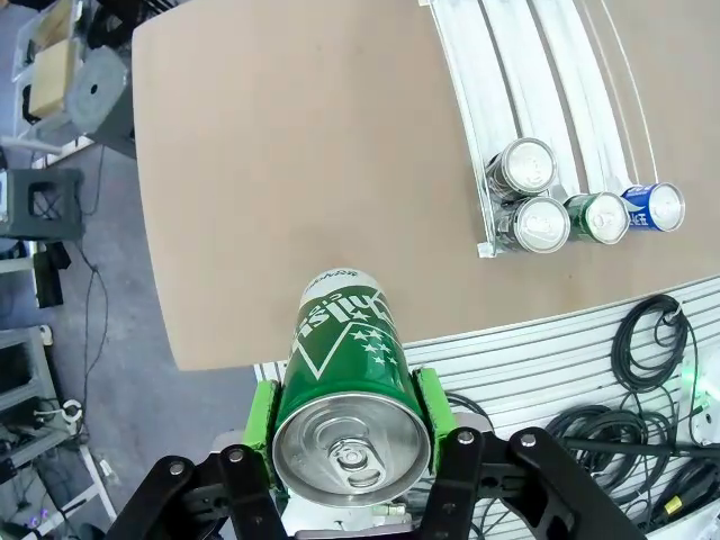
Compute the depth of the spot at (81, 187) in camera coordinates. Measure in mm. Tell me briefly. Approximately 1594 millimeters.
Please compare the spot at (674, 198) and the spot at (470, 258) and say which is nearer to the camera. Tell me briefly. It looks like the spot at (674, 198) is nearer.
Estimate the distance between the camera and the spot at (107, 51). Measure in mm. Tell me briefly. Maybe 1024 millimeters.
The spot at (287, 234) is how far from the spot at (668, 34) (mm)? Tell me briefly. ~693 millimeters
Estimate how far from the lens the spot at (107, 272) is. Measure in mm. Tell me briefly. Somewhere near 1606 millimeters.
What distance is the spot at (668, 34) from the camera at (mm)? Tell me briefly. The depth is 432 millimeters.
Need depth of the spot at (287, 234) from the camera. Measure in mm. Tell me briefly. I'd say 545 millimeters.
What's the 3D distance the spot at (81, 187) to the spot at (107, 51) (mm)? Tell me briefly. I'd say 816 millimeters.
